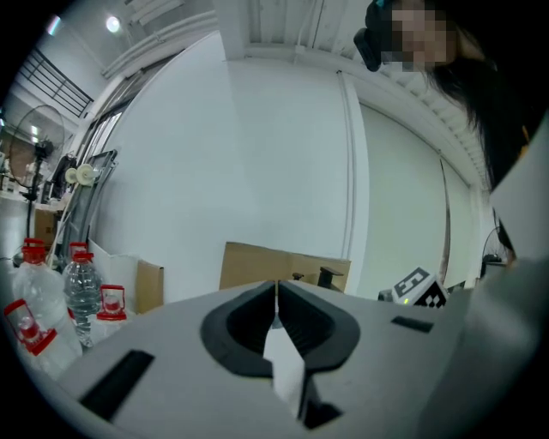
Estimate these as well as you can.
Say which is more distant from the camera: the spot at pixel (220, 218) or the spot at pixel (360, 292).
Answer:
The spot at pixel (360, 292)
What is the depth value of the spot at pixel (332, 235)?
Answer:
Approx. 61.4 centimeters
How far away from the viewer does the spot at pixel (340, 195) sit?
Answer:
Approx. 64.2 centimeters
